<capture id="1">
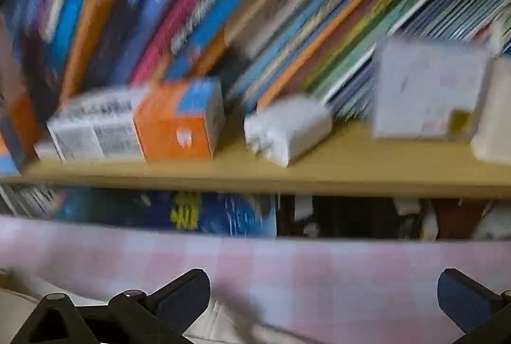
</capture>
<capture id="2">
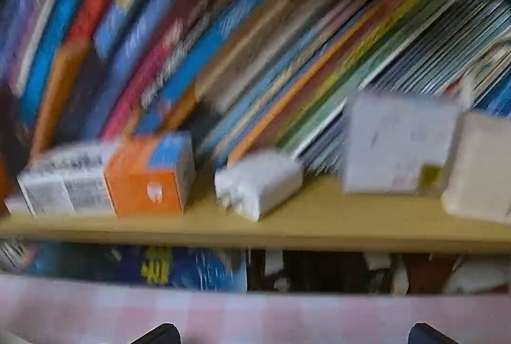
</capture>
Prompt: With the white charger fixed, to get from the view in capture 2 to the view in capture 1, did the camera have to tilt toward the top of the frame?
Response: No

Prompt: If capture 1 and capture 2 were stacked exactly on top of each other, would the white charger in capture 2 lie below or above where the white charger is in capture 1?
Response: Below

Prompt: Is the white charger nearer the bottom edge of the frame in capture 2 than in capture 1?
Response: Yes

